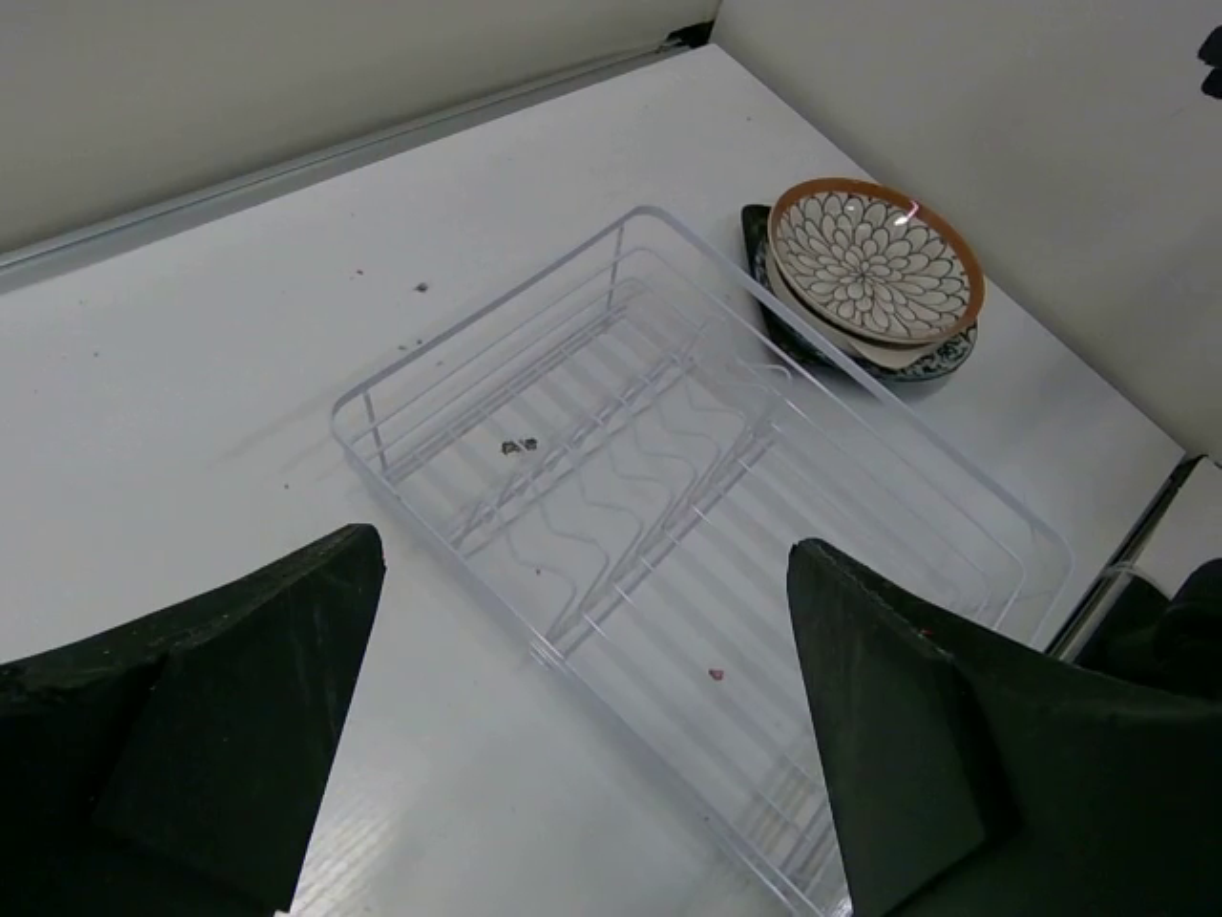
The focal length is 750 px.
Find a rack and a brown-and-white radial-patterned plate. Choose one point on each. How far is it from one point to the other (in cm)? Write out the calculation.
Rack: at (608, 453), depth ≈ 59.1 cm
Brown-and-white radial-patterned plate: at (867, 256), depth ≈ 72.3 cm
Difference in the image plane ≈ 31.6 cm
Depth difference = 72.3 − 59.1 = 13.2 cm
Straight-line distance = √(difference in the image plane² + depth difference²) = √(31.6² + 13.2²) = 34.2 cm
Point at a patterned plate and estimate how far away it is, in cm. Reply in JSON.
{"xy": [957, 348], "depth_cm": 67.6}
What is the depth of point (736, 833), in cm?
47.4
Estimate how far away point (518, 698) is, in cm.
48.4
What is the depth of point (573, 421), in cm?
59.8
